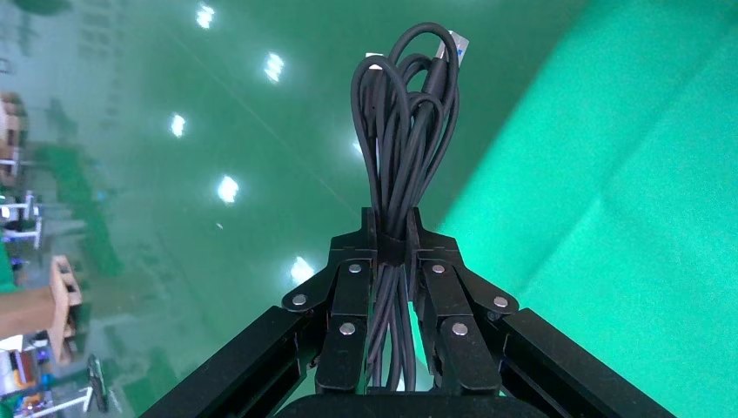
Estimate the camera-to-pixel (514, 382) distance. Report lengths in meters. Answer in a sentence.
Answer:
The range from the camera to pixel (514, 382) is 0.100 metres.
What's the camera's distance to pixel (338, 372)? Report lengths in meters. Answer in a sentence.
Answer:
The camera sees pixel (338, 372) at a depth of 0.083 metres.
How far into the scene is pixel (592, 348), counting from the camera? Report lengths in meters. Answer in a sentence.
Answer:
In this image, the depth of pixel (592, 348) is roughly 0.369 metres.
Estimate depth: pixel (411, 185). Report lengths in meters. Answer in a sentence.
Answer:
Pixel (411, 185) has a depth from the camera of 0.154 metres.
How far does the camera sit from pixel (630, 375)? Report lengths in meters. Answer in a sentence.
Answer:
In this image, the depth of pixel (630, 375) is roughly 0.352 metres.
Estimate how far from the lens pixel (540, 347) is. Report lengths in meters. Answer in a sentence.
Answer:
Measured from the camera, pixel (540, 347) is 0.090 metres away.
